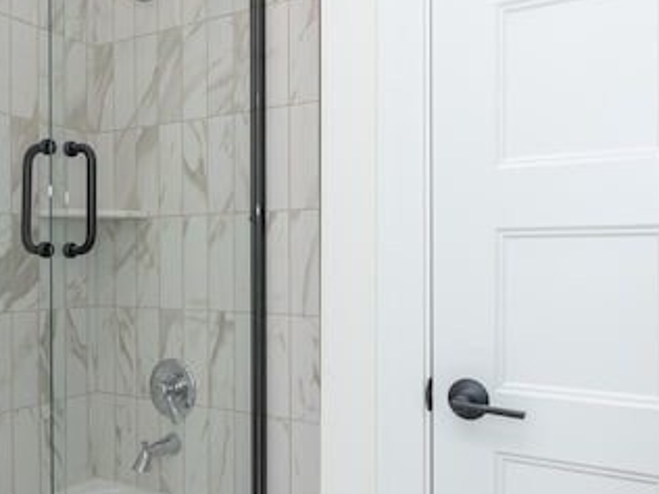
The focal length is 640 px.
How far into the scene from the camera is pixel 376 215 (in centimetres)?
101

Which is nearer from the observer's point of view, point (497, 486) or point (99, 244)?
point (497, 486)

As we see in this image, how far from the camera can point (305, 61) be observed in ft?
5.34

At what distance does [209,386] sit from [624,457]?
965 millimetres

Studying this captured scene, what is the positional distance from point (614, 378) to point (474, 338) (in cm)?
23

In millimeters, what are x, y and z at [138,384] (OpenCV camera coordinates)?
(-483, 347, 1578)

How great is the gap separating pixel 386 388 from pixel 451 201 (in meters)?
0.37

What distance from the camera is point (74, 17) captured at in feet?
4.61

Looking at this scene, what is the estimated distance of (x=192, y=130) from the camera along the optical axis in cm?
161

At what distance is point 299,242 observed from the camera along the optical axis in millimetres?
1643

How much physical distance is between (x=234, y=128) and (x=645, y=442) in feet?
3.72

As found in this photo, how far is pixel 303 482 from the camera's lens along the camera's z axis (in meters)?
1.62

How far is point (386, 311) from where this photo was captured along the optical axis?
3.54 ft

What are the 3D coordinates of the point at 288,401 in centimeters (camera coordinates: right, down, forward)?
(-11, 40, 164)

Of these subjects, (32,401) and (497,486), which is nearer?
(497,486)

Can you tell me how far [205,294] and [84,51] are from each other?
25.6 inches

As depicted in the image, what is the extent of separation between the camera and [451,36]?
1208mm

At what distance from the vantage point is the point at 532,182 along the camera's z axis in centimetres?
114

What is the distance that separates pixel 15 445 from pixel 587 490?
127 centimetres

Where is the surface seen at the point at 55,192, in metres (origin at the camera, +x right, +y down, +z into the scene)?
(-0.63, -0.12, 1.43)

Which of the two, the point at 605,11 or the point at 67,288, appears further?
the point at 67,288
